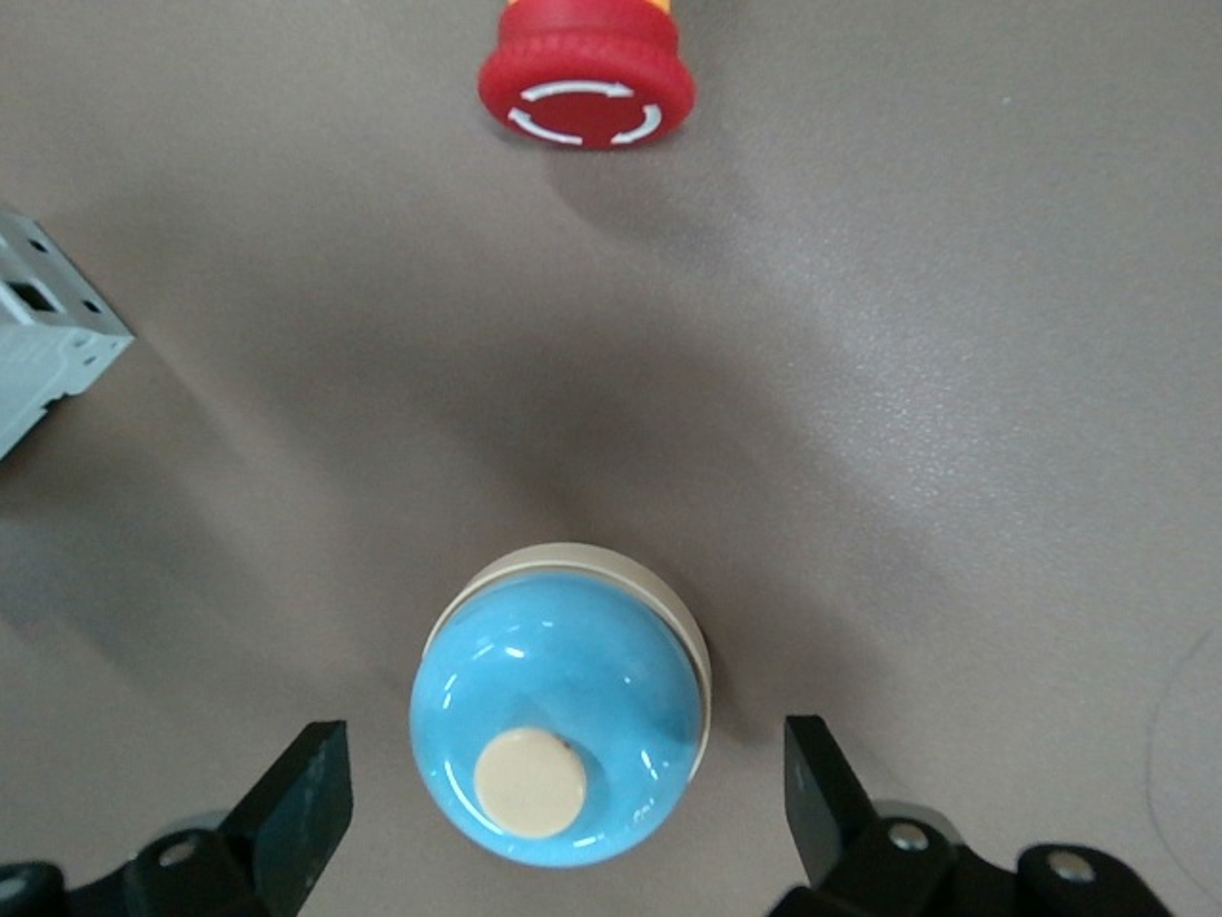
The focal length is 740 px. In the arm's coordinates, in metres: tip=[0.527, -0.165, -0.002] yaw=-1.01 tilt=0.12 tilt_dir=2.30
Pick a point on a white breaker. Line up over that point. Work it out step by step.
White breaker: pixel (62, 335)
Going straight down, the gripper lands at: (566, 730)
Gap right in the picture ≈ -0.099 m
Gap up in the picture ≈ 0.088 m
Picture right, in the arm's axes = (cos(yaw), sin(yaw)) = (cos(-1.01), sin(-1.01)) = (0.532, -0.847)
Picture up, in the arm's axes = (-sin(yaw), cos(yaw)) = (0.847, 0.532)
Move = gap right * picture right + gap up * picture up = -0.099 * (0.532, -0.847) + 0.088 * (0.847, 0.532) = (0.022, 0.131) m
Goal = tip + move = (0.527, -0.165) + (0.022, 0.131) = (0.549, -0.034) m
Length of the move = sqrt(0.022^2 + 0.131^2) = 0.133 m
Lined up already (within 0.02 m)? 0.133 >= 0.02, so no
